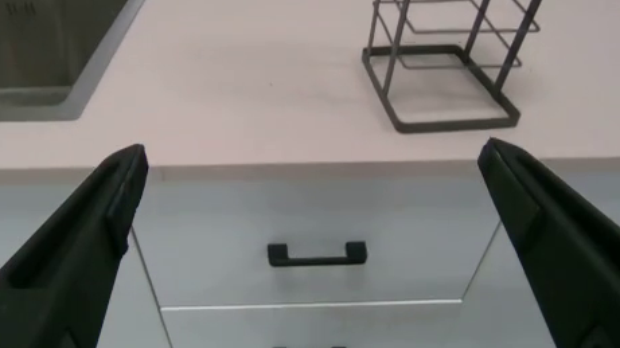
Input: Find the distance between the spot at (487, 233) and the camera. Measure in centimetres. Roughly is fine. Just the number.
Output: 42
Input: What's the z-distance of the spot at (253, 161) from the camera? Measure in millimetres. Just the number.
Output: 351
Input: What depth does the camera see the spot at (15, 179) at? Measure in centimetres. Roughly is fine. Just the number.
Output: 33
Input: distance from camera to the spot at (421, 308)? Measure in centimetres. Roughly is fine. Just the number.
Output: 50
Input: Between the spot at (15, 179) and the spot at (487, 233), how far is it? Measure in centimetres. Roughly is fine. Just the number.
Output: 41
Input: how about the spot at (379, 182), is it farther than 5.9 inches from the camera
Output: yes
